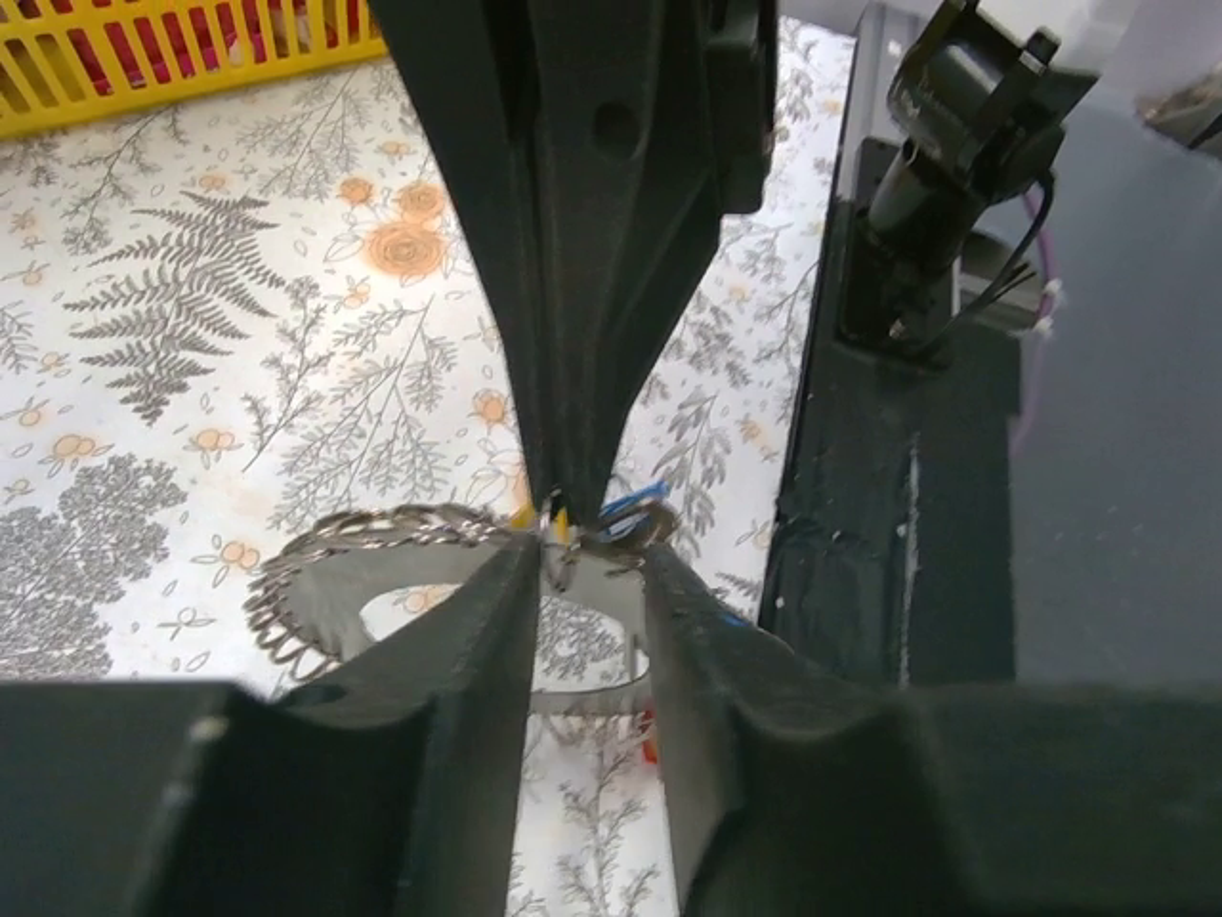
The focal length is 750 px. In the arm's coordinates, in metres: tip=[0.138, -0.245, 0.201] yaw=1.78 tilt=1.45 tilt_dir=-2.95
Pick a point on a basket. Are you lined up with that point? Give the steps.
Basket: at (79, 58)
Where the gripper would land if lowered vertically: (527, 750)
Error right in the picture: about -0.265 m
Error up in the picture: about 0.336 m
Picture right, in the arm's axes = (cos(yaw), sin(yaw)) = (cos(1.78), sin(1.78)) = (-0.208, 0.978)
Picture up, in the arm's axes = (-sin(yaw), cos(yaw)) = (-0.978, -0.208)
Move = error right * picture right + error up * picture up = -0.265 * (-0.208, 0.978) + 0.336 * (-0.978, -0.208) = (-0.273, -0.329) m
Goal = tip + move = (0.138, -0.245) + (-0.273, -0.329) = (-0.135, -0.574) m
Length of the move = sqrt((-0.273)^2 + (-0.329)^2) = 0.428 m
Lined up (within 0.02 m)? 0.428 >= 0.02, so no
